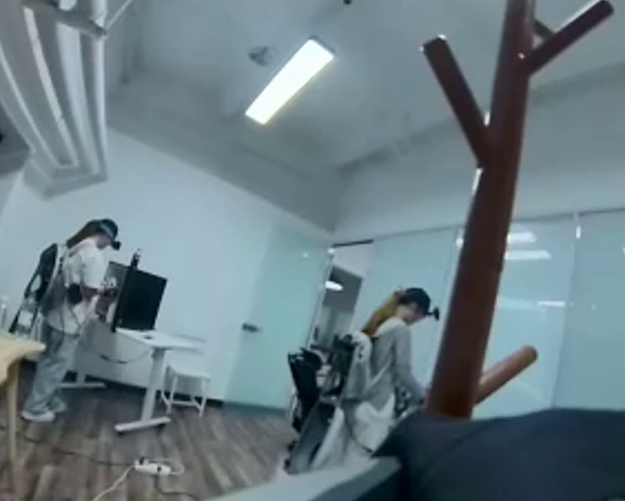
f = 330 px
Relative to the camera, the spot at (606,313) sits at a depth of 1.58 meters.
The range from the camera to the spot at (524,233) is 2.36 meters.
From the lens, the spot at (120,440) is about 2.32 meters away.
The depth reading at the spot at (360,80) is 3.21 meters.
